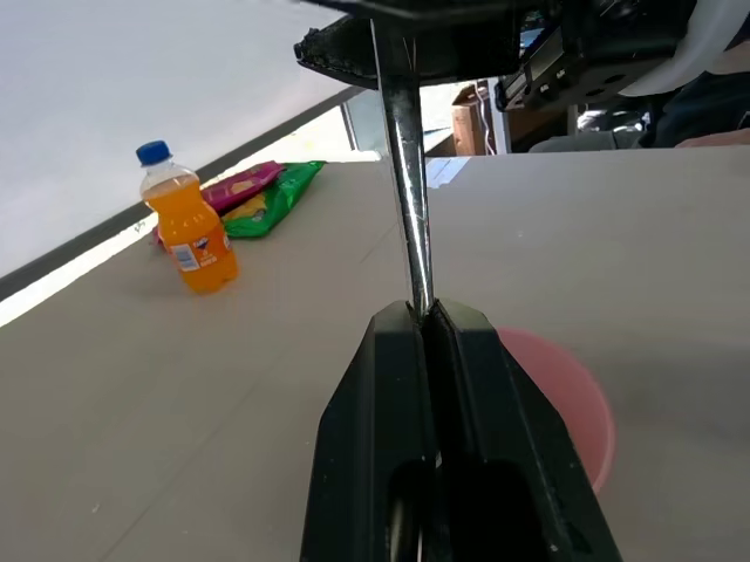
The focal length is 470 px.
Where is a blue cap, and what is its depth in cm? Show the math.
Position in the image: (152, 152)
Edge pixels: (139, 160), (166, 146)
Size in pixels = sqrt((166 - 139)^2 + (160 - 146)^2) = 30 px
Real size: about 2.9 cm
Distance = focal length * real size / size in pixels = 470 * 2.9 / 30 = 45.4 cm
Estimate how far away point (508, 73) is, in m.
0.115
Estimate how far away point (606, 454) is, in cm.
19.6
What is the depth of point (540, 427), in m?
0.062
